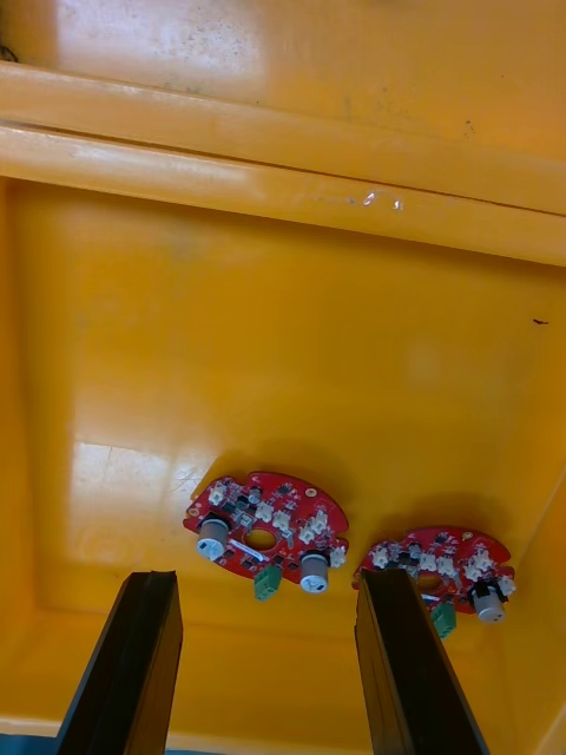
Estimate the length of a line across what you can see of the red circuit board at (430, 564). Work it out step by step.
True span ≈ 8.3 cm
Edge pixels: (368, 552), (499, 578)
Span in the image = √((499 − 368)² + (578 − 552)²) = 134 px
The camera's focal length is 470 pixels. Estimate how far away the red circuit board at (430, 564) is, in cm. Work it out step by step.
Distance from the camera = focal length × true span ÷ span in the image = 470 × 8.3 ÷ 134 = 29.1 cm
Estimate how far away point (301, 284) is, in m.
0.220
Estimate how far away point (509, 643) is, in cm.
29.5
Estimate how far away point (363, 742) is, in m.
0.269
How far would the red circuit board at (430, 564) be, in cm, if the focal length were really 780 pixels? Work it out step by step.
Distance from the camera = focal length × true span ÷ span in the image = 780 × 8.3 ÷ 134 = 48.3 cm
